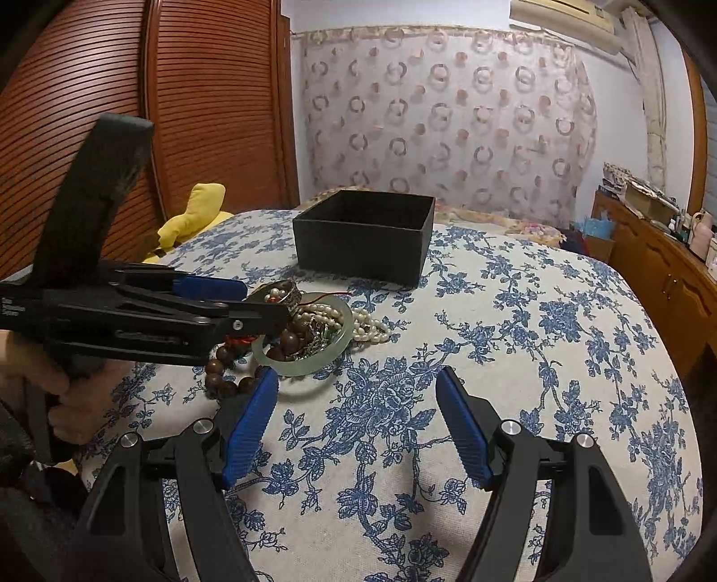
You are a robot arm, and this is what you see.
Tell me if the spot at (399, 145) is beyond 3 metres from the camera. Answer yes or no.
No.
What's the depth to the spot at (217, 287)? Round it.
0.2 metres.
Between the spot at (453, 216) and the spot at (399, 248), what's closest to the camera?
The spot at (399, 248).
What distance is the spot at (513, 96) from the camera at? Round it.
1.3 metres.
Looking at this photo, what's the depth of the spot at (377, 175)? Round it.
2.1 metres.
